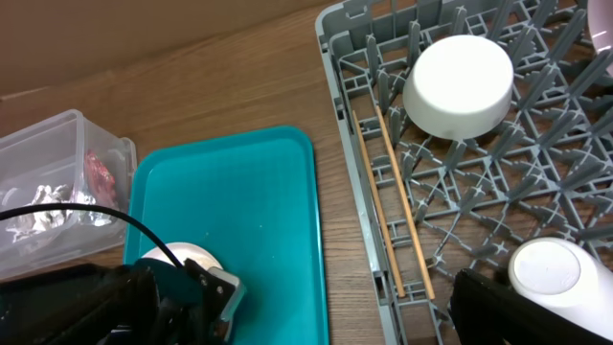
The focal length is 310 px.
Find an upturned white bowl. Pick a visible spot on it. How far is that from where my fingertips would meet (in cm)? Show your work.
Where the fingertips would meet: at (303, 285), depth ≈ 9.5 cm
Upturned white bowl: at (458, 85), depth ≈ 32.6 cm
Ahead = object depth − fingertip depth = 32.6 − 9.5 = 23.1 cm
Right of the fingertips ≈ 16.3 cm
Down from the fingertips ≈ -12.5 cm
Total distance = √(ahead² + right² + down²) = √(23.1² + 16.3² + (-12.5)²) = 30.9 cm
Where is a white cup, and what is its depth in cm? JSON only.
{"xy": [550, 273], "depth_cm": 23.6}
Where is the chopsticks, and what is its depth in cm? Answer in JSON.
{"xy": [404, 202], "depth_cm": 36.5}
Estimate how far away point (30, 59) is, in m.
0.623
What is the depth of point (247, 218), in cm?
44.4
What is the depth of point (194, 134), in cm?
52.4
